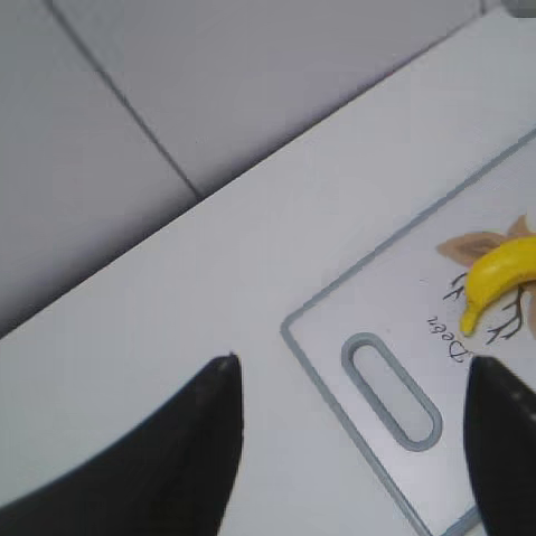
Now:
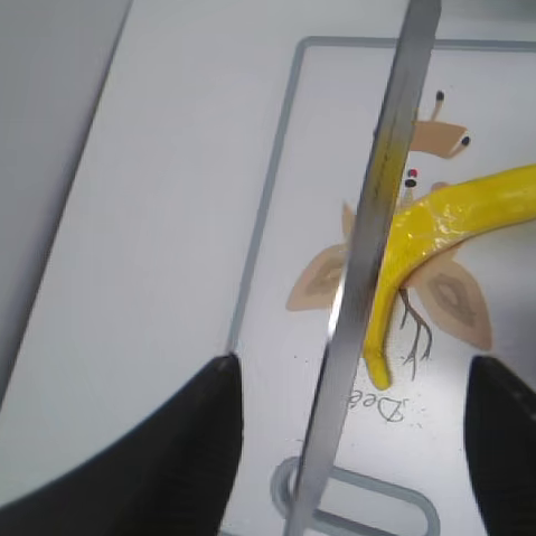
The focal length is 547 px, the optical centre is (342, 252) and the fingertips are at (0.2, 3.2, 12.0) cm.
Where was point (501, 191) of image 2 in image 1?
out of view
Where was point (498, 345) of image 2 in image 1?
out of view
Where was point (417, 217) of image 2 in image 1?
out of view
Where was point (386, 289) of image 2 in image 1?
[512, 275]
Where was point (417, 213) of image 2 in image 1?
out of view
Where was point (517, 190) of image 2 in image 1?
out of view
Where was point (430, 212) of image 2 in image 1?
out of view
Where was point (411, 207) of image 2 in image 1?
out of view
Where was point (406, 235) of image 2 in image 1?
out of view
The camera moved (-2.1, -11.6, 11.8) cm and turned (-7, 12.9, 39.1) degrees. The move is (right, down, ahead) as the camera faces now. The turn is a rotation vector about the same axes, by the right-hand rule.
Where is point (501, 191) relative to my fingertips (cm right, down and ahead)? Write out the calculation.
In image 1: out of view, so can't triangulate
Depth ≈ 32.7 cm
Right of the camera = (x − centre x) × depth / focal length = (501 − 342) × 32.7 / 547 = 9.5 cm
Down from the camera = (y − centre y) × depth / focal length = (191 − 252) × 32.7 / 547 = -3.6 cm
Offset = (right, down, depth) − fingertips = (9.5, -3.6, 32.7) − (0.2, 3.2, 12.0) = (9.3, -6.8, 20.7) cm
Between the fingers? no
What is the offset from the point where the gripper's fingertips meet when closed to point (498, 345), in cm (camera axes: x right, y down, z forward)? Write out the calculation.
In image 1: out of view, so can't triangulate
Depth ≈ 34.2 cm
Right of the camera = (x − centre x) × depth / focal length = (498 − 342) × 34.2 / 547 = 9.8 cm
Down from the camera = (y − centre y) × depth / focal length = (345 − 252) × 34.2 / 547 = 5.8 cm
Offset = (right, down, depth) − fingertips = (9.8, 5.8, 34.2) − (0.2, 3.2, 12.0) = (9.6, 2.6, 22.2) cm
Between the fingers? no
